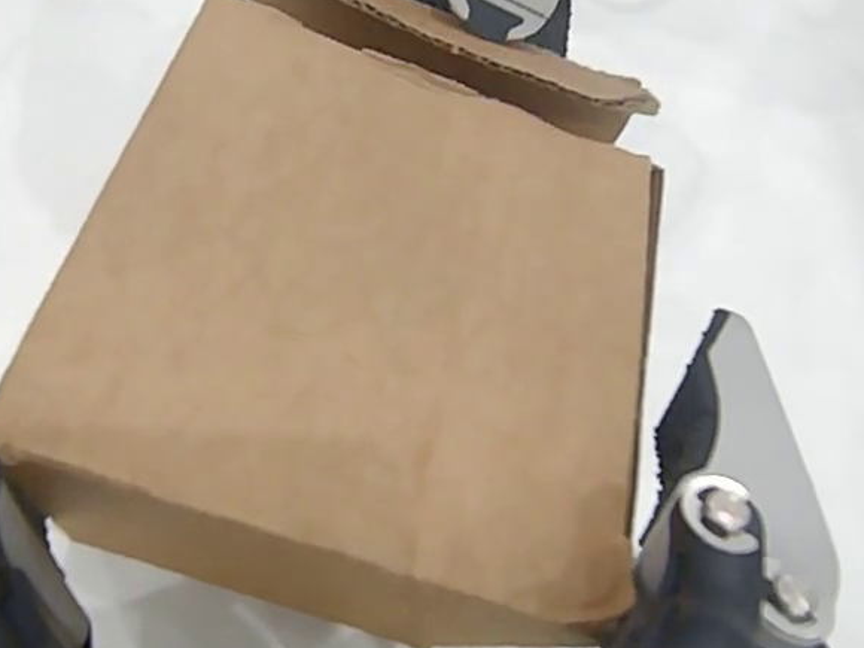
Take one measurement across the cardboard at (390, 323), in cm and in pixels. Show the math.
Physical size ≈ 8.0 cm
Edges: (92, 211), (638, 417)
Size in pixels = √((638 − 92)² + (417 − 211)²) = 584 px
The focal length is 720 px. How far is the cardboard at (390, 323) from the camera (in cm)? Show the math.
Distance = focal length × physical size ÷ size in pixels = 720 × 8.0 ÷ 584 = 9.9 cm
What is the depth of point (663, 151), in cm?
24.2
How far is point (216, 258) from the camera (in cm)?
9.5
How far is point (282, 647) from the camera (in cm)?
14.8
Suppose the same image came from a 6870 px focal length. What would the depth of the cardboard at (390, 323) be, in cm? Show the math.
Distance = focal length × physical size ÷ size in pixels = 6870 × 8.0 ÷ 584 = 94.1 cm
